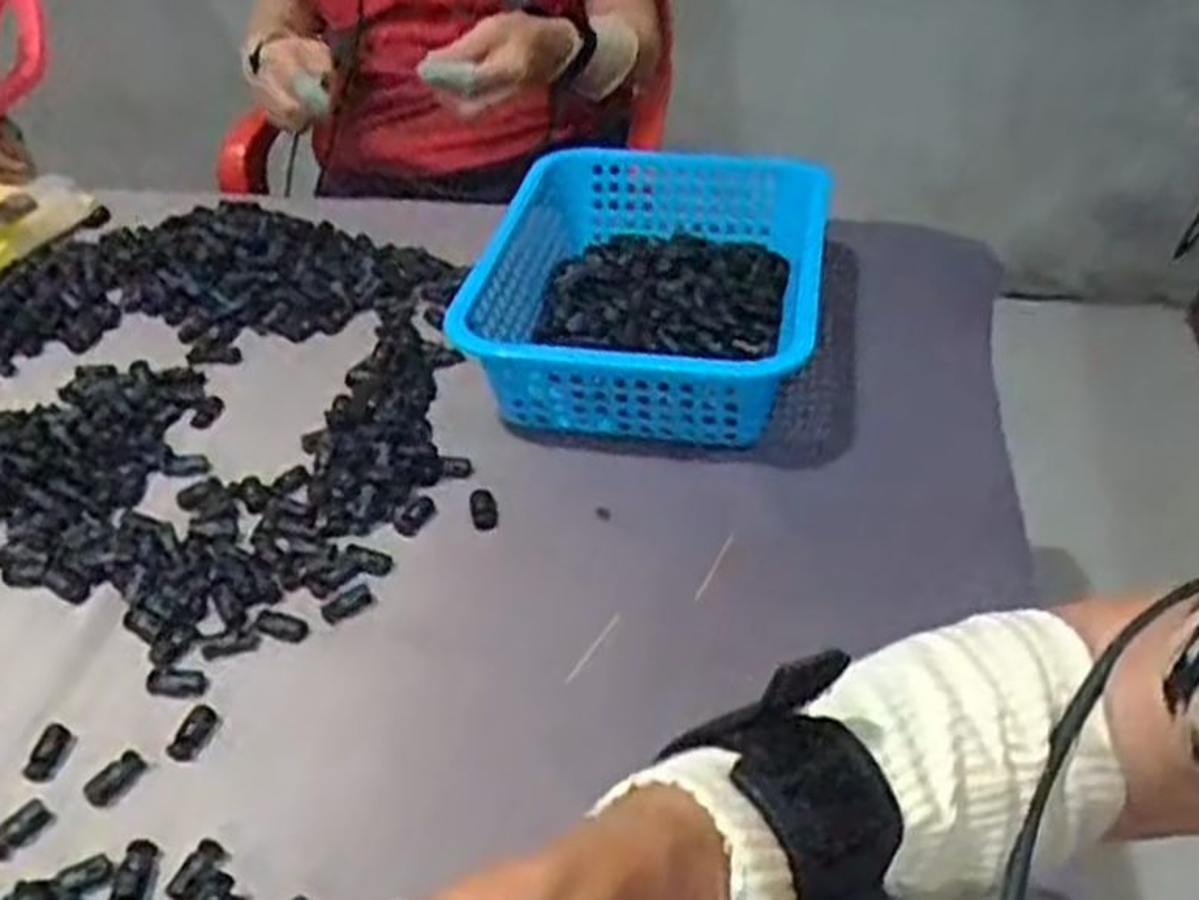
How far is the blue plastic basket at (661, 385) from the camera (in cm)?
80.6
